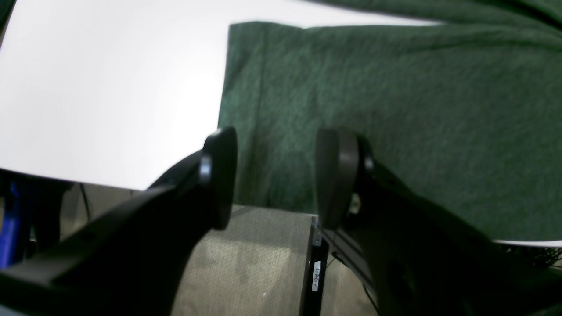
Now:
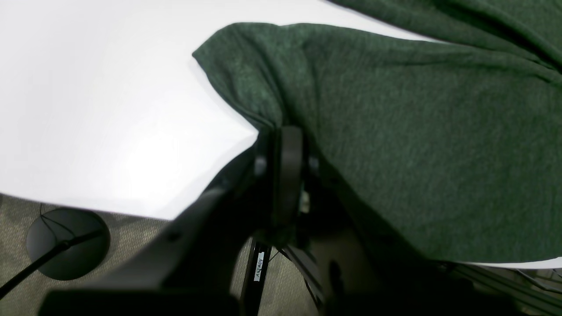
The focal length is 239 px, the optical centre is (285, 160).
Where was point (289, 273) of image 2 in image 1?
[348, 280]
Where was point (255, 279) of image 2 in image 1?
[313, 289]
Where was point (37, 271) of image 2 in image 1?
hidden
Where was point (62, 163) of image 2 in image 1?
[160, 161]
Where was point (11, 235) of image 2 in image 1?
hidden
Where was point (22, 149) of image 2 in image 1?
[135, 152]
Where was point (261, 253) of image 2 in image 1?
[318, 262]
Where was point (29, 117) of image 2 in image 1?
[139, 130]
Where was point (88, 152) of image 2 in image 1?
[177, 151]
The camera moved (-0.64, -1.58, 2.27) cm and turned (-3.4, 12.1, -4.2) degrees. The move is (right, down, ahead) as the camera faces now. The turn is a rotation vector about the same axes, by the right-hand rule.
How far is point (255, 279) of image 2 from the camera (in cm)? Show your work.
Match in image 1: (313, 289)
Lens distortion: small
Without the rotation = (313, 289) rotated by (3.4, -12.1, 4.2) degrees = (254, 271)
Disparity in y = 271 - 279 = -8 px, too small to triangulate
Depth by eye ~ 78.5 cm
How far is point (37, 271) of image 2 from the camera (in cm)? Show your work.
Match in image 1: hidden, so can't triangulate
Depth by eye ~ 66.5 cm
